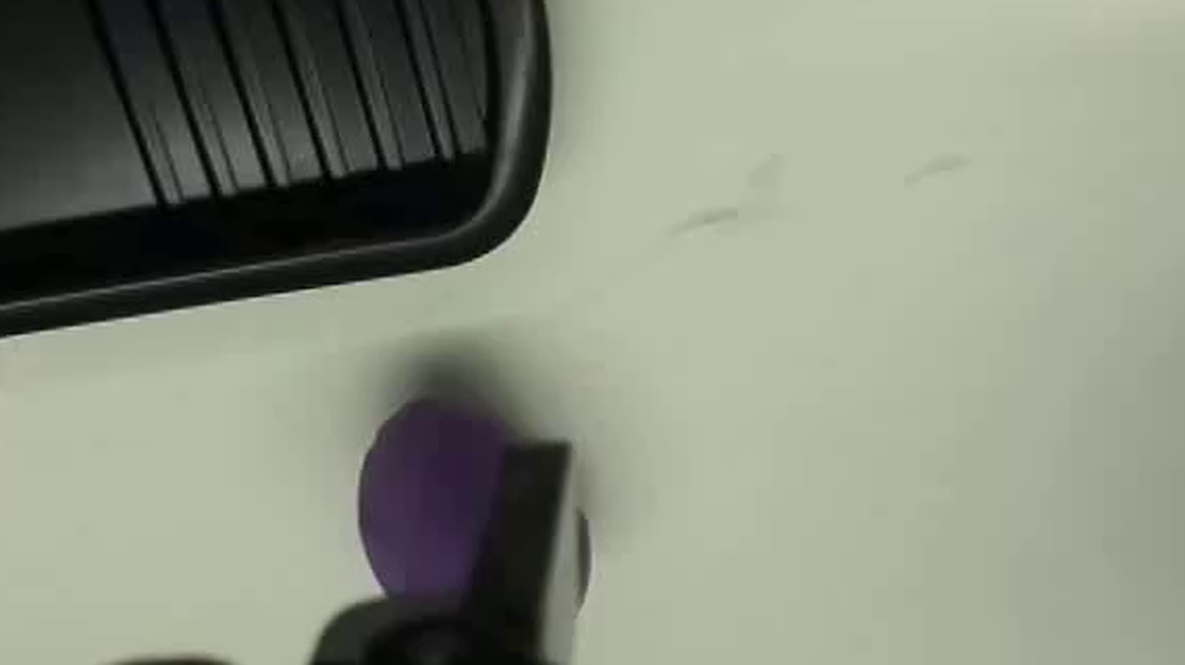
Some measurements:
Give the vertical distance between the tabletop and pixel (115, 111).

Its height is 0 millimetres.

